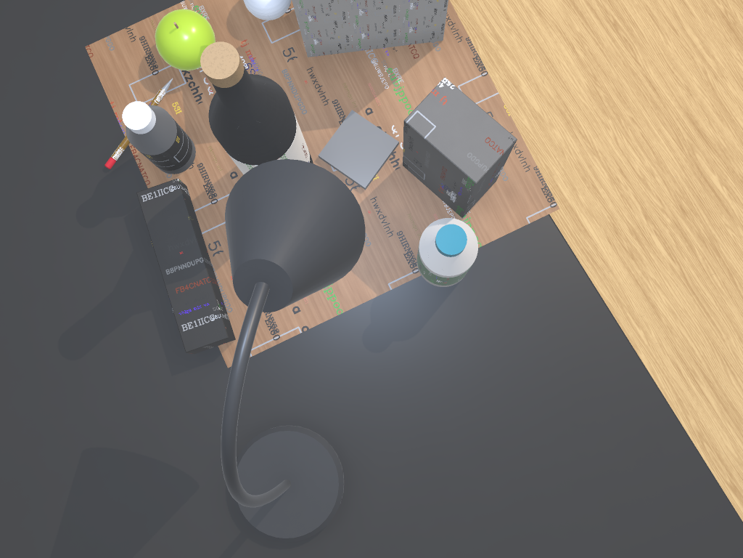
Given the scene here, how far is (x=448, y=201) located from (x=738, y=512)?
1.111 metres

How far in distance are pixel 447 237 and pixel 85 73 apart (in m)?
0.495

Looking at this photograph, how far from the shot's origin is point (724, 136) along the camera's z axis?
1.624m

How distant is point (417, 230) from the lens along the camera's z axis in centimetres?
84.6

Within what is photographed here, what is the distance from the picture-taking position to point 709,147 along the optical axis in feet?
5.322

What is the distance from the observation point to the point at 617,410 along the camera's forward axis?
81.2cm

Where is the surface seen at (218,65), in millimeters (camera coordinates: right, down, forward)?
(-116, -162, 563)

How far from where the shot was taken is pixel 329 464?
79.8cm

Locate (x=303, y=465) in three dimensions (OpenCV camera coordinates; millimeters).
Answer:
(-73, 201, 799)

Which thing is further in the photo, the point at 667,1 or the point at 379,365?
the point at 667,1

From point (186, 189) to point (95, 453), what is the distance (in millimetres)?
312

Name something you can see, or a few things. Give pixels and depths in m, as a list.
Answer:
- box [186,267]: 0.813 m

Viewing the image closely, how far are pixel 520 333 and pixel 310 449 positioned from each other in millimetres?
264

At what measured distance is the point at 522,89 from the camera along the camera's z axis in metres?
1.654

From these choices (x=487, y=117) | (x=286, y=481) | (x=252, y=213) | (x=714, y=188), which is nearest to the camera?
(x=252, y=213)

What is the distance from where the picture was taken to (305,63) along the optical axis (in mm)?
878

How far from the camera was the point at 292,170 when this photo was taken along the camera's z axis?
20.70 inches

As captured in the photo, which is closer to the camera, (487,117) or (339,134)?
(487,117)
